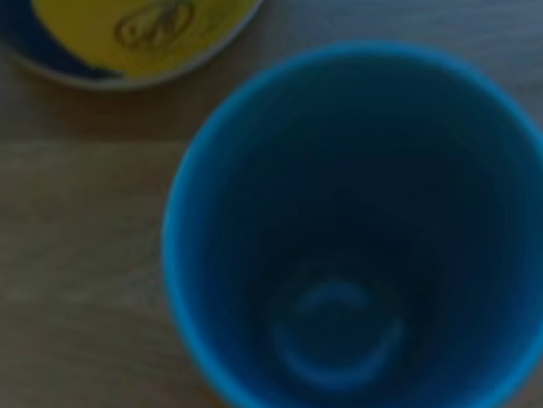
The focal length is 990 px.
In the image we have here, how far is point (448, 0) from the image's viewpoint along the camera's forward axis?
31.8 cm

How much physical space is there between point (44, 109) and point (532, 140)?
0.532 feet

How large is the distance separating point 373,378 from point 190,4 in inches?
4.54

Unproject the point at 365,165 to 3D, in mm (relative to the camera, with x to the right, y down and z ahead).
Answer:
(23, -9, 243)

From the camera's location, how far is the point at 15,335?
11.34 inches

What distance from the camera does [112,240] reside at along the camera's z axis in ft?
0.968

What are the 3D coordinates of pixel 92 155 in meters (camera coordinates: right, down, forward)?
(-0.054, -0.015, 0.303)

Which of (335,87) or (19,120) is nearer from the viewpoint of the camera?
(335,87)

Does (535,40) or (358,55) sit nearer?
(358,55)

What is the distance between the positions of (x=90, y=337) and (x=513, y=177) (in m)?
0.136

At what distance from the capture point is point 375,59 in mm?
205

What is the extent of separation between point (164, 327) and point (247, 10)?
0.319 ft

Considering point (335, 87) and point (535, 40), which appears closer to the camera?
point (335, 87)

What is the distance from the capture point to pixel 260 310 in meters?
0.284

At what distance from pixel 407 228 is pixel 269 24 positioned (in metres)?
0.090

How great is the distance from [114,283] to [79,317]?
1.4 cm

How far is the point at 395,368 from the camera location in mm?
281

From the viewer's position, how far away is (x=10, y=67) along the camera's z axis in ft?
1.021

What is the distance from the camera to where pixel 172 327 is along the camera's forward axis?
0.289 meters

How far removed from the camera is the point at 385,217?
263mm

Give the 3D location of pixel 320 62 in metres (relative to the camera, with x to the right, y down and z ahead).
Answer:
(0.010, -0.029, 0.204)
